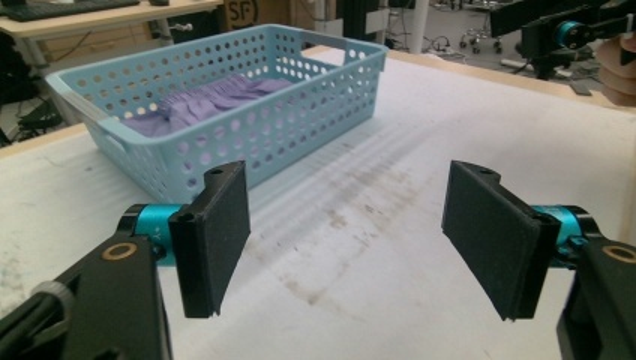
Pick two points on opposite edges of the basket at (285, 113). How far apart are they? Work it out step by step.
Physical size ~ 31.1 cm
Edge pixels: (96, 142), (379, 78)
Size in pixels = sqrt((379 - 96)**2 + (142 - 78)**2) = 290 px
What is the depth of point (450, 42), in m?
2.865
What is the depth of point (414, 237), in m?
0.251
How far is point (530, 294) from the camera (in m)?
0.074
